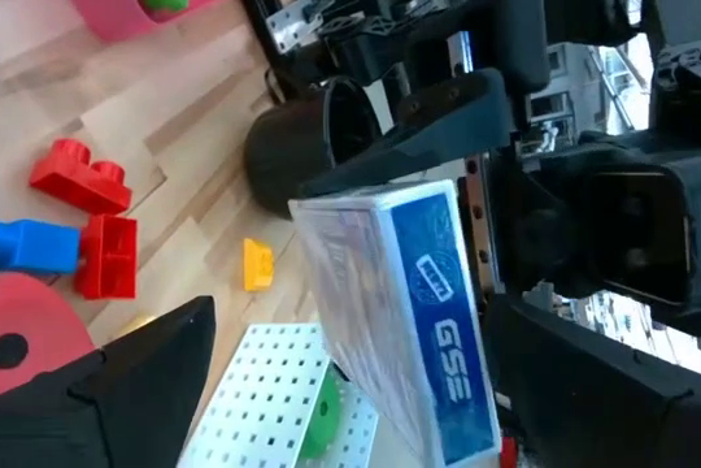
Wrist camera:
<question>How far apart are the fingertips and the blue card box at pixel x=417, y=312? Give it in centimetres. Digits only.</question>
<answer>2.1</answer>
